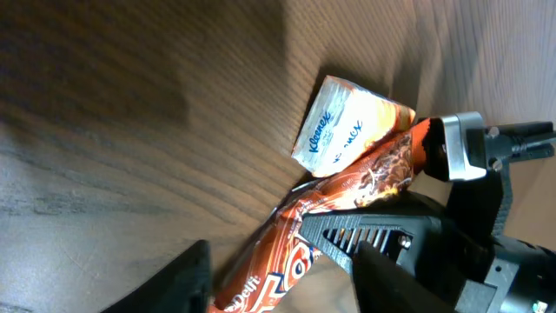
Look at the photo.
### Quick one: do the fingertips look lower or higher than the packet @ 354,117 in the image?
Lower

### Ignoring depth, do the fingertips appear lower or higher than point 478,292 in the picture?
Higher

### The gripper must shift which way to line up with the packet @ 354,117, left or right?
right

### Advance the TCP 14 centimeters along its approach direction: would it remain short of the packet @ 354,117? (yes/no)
No

